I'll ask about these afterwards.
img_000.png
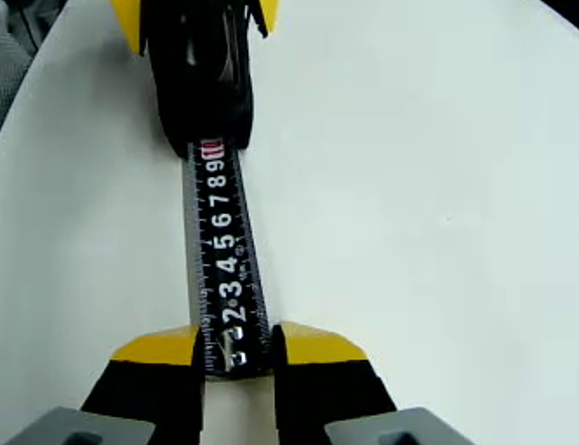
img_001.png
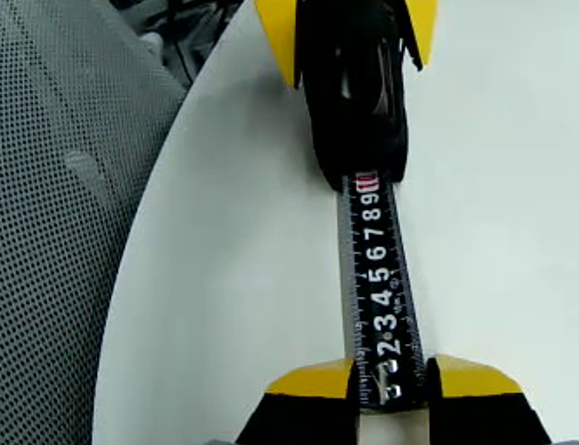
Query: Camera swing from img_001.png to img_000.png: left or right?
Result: right
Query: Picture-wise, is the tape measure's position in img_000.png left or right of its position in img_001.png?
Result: left
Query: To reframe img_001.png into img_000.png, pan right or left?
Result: right
